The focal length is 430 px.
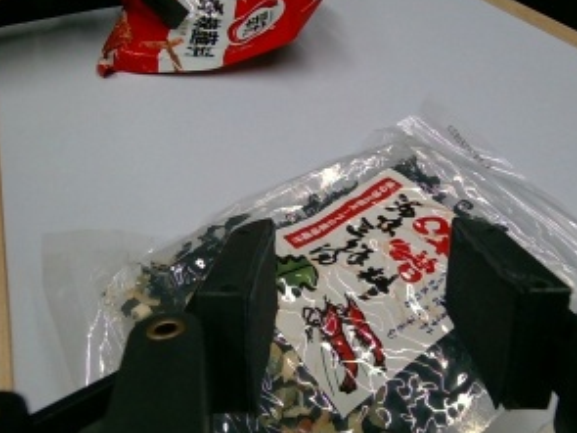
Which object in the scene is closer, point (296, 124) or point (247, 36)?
point (296, 124)

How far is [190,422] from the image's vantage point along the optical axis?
52mm

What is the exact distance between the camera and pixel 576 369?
0.200 feet

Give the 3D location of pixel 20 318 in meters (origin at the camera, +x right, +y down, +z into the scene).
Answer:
(-0.139, 0.053, 0.233)

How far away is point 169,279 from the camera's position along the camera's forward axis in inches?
8.46

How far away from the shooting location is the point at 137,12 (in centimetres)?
41.9

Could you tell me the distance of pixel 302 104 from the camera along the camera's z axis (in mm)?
350

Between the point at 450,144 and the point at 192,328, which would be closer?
the point at 192,328

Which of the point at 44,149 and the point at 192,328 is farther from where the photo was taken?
the point at 44,149

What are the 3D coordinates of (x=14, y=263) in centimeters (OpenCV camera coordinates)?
(-15.7, 2.7, 25.8)

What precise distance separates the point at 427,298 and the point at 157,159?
0.211 metres

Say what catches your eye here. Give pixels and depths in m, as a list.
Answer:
- seaweed bag (353, 271): 0.207 m
- red pouch (214, 24): 0.439 m

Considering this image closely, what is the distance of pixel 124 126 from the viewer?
1.119ft

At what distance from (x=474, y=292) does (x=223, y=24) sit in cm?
42.9

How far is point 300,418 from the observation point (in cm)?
16.3

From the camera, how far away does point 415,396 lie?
167 mm

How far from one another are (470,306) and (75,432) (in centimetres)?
7.3

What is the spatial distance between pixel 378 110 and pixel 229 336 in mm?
297
